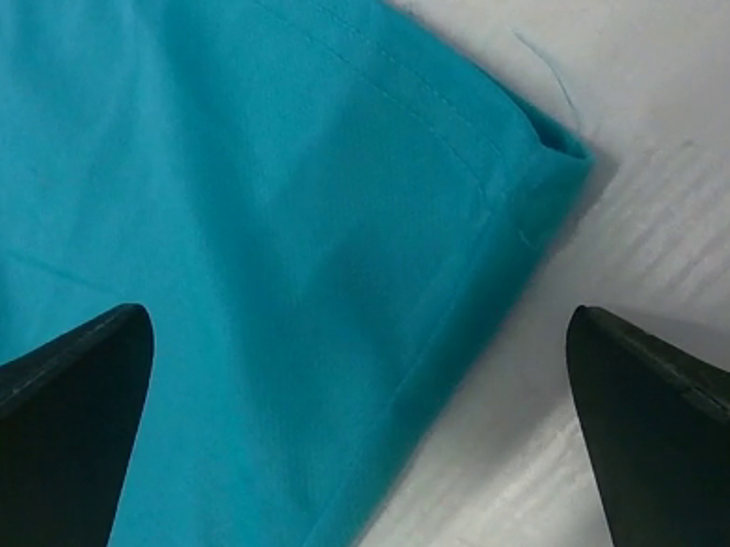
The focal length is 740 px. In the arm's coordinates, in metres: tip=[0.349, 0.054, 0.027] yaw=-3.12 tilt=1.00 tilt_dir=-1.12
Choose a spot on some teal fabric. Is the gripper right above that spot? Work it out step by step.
Teal fabric: at (69, 92)
Going straight down, the gripper lands at: (408, 302)
Gap right in the image ≈ -0.126 m
Gap up in the image ≈ 0.061 m
Image right, in the arm's axes = (cos(yaw), sin(yaw)) = (cos(-3.12), sin(-3.12)) = (-1.000, -0.022)
Image up, in the arm's axes = (-sin(yaw), cos(yaw)) = (0.022, -1.000)
Move = gap right * image right + gap up * image up = -0.126 * (-1.000, -0.022) + 0.061 * (0.022, -1.000) = (0.127, -0.058) m
New position = tip + move = (0.349, 0.054) + (0.127, -0.058) = (0.476, -0.004) m
Length of the move = sqrt(0.127^2 + (-0.058)^2) = 0.140 m
Lined up (within 0.02 m)? 0.140 >= 0.02, so no
